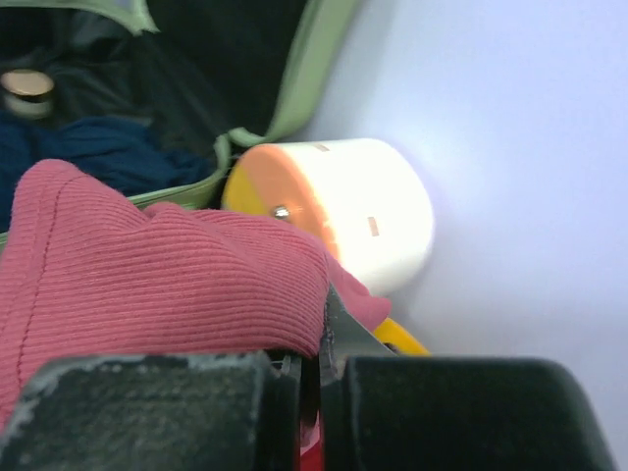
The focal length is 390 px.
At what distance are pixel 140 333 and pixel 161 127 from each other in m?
0.620

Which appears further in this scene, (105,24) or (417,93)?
(105,24)

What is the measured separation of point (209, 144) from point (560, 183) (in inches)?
18.38

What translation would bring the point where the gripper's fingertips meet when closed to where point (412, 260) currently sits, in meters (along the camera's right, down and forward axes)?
(0.119, 0.006, 0.325)

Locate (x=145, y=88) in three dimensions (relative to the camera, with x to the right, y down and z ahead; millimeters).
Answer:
(-292, -256, 646)

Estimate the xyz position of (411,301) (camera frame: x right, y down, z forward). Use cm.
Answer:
(14.1, 9.4, 57.9)

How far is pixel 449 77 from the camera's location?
1.407ft

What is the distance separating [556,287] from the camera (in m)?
0.421

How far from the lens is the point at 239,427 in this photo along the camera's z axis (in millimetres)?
32

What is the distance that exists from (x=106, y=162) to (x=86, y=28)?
295 millimetres

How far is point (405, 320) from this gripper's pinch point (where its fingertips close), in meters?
0.484

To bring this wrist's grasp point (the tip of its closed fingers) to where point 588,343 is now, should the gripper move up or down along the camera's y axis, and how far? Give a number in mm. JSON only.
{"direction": "down", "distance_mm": 95}

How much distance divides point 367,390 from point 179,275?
6.5 centimetres

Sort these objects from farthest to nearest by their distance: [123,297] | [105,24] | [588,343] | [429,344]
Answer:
[105,24]
[429,344]
[588,343]
[123,297]

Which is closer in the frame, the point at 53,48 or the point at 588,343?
the point at 588,343

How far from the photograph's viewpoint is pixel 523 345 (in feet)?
1.558

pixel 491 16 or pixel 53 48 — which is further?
pixel 53 48

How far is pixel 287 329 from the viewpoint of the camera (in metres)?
0.085

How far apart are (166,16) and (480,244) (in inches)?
23.82

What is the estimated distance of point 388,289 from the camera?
48.8cm

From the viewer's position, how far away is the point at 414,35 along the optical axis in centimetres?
44.3

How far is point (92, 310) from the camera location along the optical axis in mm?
87

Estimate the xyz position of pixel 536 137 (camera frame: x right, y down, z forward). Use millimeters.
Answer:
(222, -103, 387)

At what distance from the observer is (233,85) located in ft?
1.862

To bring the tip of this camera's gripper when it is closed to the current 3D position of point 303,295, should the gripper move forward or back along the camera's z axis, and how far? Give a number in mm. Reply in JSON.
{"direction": "back", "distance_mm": 56}

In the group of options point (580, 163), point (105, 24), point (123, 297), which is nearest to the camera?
point (123, 297)

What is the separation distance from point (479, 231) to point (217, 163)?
375 mm
